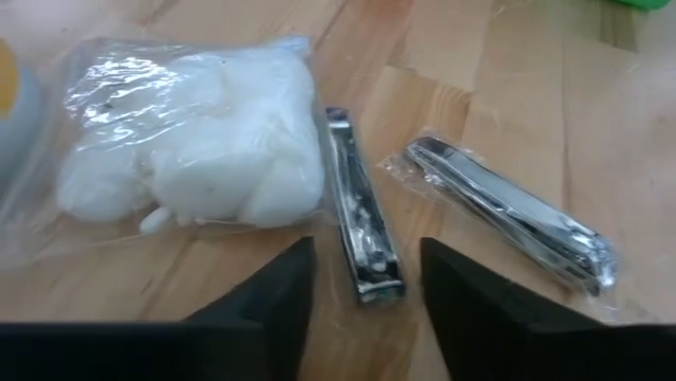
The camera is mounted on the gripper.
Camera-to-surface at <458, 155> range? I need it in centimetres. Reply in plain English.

I'd estimate 14 cm.

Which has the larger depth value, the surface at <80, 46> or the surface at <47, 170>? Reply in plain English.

Probably the surface at <80, 46>.

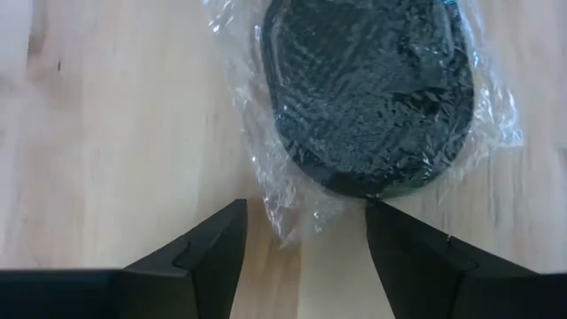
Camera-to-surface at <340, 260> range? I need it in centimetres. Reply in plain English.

I'd estimate 11 cm.

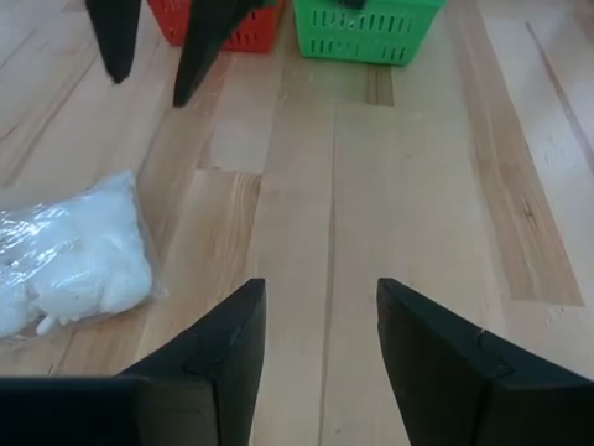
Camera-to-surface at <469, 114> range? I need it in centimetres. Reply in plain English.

I'd estimate 30 cm.

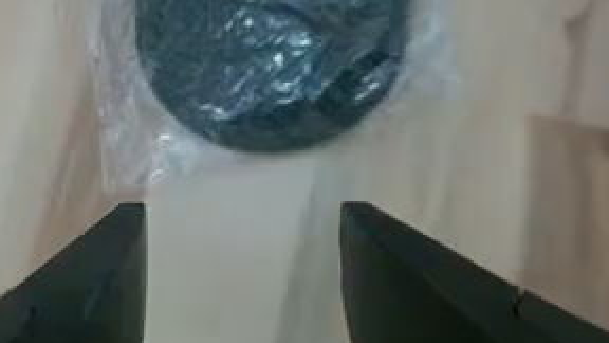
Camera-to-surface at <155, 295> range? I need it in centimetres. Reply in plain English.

I'd estimate 18 cm.

